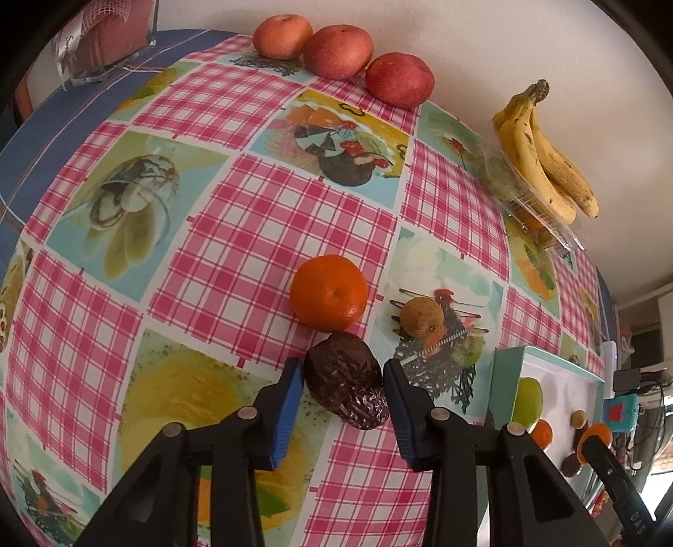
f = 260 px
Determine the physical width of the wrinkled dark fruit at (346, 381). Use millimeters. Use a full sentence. A grasp on the wrinkled dark fruit at (346, 381) requires a jaw opening of about 33 mm.
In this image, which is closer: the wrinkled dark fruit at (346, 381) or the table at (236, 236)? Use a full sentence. In this photo, of the wrinkled dark fruit at (346, 381) and the table at (236, 236), the one closer to the camera is the wrinkled dark fruit.
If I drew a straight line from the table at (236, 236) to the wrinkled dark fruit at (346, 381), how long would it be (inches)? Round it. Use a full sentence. A straight line from the table at (236, 236) to the wrinkled dark fruit at (346, 381) would be 4 in long.
